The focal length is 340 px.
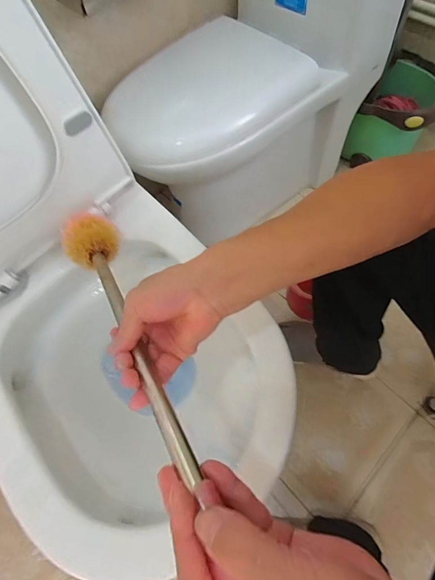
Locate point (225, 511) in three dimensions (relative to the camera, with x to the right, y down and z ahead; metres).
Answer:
(0.006, 0.124, 0.214)

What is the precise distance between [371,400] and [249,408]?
428 millimetres

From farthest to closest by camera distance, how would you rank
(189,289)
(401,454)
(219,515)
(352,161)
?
(352,161), (401,454), (189,289), (219,515)

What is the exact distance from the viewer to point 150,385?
0.306m

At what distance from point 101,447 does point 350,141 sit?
100.4 centimetres

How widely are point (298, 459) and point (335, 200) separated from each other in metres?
0.619

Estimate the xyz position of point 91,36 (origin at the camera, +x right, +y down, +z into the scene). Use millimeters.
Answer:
(-258, -521, 657)

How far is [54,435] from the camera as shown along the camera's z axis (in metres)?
0.527

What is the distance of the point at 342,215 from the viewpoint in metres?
0.303

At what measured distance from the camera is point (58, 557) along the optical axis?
39.6 cm

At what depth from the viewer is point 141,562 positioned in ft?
1.267

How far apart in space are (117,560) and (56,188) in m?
0.439

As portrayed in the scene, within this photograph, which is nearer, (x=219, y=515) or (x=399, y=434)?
(x=219, y=515)

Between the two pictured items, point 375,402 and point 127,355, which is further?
point 375,402

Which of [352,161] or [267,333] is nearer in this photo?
[267,333]

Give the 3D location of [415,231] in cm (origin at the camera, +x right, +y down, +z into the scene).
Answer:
(19.9, -5.9, 32.0)

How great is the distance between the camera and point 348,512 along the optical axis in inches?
27.63

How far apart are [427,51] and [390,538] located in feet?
3.898

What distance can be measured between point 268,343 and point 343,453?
1.459 feet

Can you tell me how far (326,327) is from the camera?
68.4cm

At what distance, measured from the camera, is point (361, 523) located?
691 mm

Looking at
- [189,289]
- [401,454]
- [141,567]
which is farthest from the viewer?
[401,454]

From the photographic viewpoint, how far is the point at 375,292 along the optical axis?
518mm
